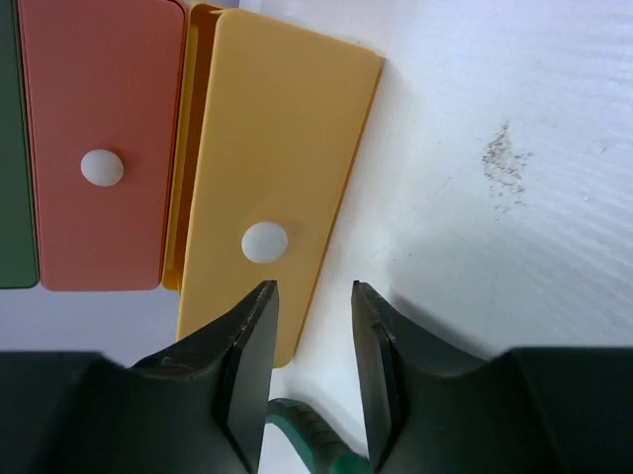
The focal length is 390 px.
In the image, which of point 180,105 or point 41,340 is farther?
point 41,340

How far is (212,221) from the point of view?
0.560 feet

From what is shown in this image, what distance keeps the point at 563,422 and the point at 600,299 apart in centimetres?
6.7

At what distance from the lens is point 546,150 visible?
96mm

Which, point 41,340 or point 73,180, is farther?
point 41,340

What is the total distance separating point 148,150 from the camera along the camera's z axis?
0.227 meters

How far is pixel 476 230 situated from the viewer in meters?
0.115

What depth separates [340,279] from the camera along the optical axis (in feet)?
0.626

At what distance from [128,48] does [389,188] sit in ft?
0.500

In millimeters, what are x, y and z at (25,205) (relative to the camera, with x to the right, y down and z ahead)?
(-165, -17, 221)

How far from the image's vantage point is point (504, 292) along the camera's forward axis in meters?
0.104

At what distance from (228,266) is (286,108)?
0.077 m

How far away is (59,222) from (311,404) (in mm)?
182

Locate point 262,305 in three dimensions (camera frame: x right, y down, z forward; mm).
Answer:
(-15, 21, 115)

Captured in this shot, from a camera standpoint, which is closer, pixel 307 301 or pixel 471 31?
pixel 471 31

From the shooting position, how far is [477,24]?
0.394 feet

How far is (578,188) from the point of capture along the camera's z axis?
8.8cm
